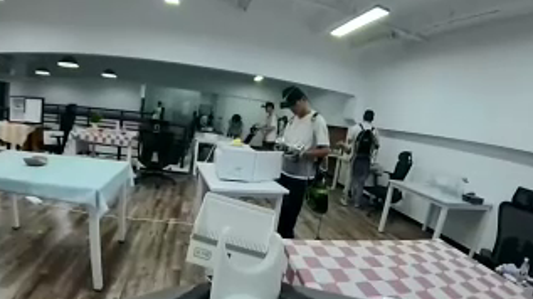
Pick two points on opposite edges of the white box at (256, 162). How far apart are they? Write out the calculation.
Actual span ≈ 51.9 cm
Opposite edges: (214, 162), (279, 162)
Span in the image = 279 − 214 = 65 px
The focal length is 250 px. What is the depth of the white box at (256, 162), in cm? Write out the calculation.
Distance from the camera = focal length × actual span ÷ span in the image = 250 × 51.9 ÷ 65 = 199.6 cm
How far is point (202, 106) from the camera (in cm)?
533.5
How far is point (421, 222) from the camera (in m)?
3.368
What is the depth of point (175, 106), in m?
5.233
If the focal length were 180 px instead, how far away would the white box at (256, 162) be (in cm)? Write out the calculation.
Distance from the camera = focal length × actual span ÷ span in the image = 180 × 51.9 ÷ 65 = 143.7 cm
